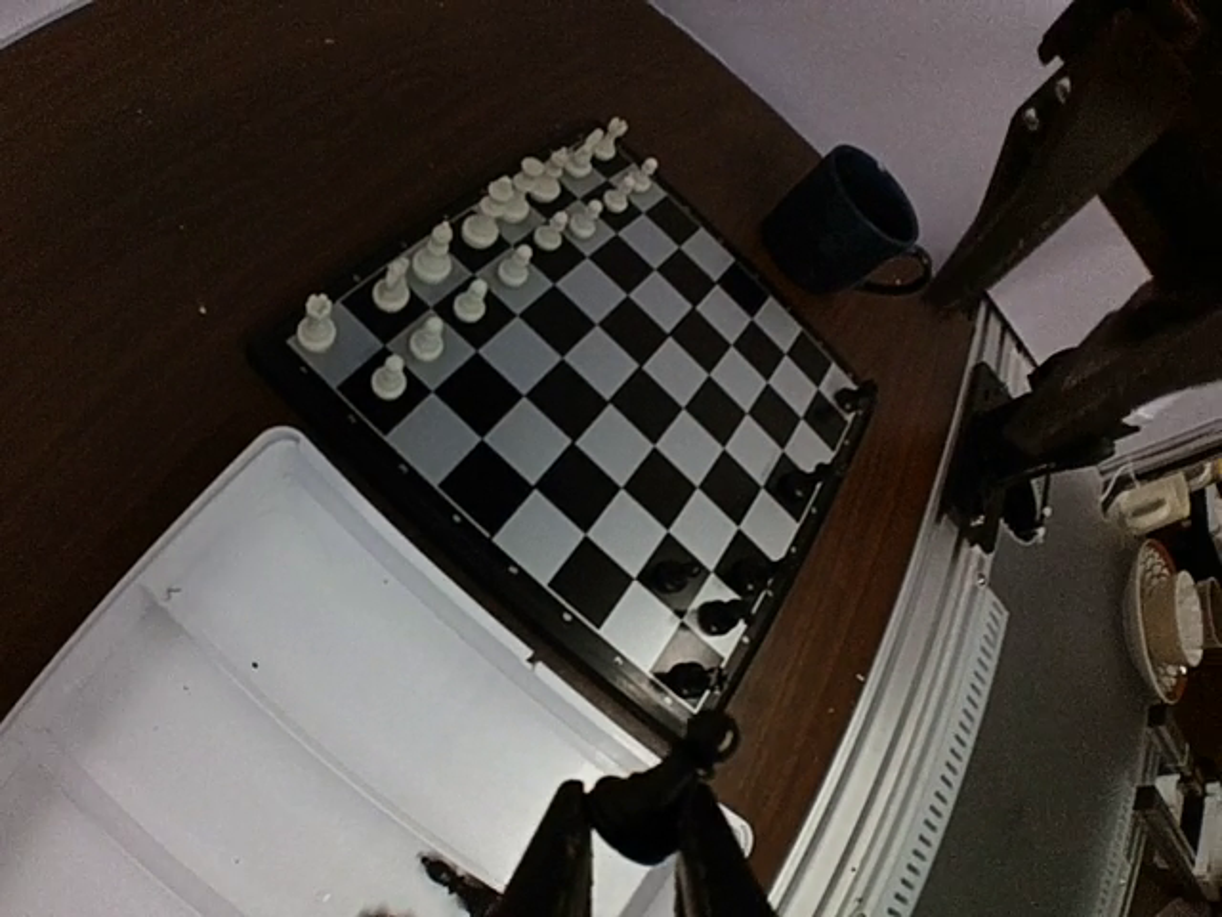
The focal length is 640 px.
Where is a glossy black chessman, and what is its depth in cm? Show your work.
Pixel: (718, 619)
Edges: (697, 618), (745, 618)
Size in pixels = 745 - 697 = 48 px
True size: about 2.3 cm
Depth = focal length * true size / size in pixels = 640 * 2.3 / 48 = 30.7 cm
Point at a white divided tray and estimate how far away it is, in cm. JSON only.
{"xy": [287, 711], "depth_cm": 22.2}
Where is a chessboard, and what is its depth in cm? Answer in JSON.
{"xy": [617, 434], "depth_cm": 32.1}
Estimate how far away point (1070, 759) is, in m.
0.462
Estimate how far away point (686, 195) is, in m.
0.432
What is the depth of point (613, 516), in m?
0.305
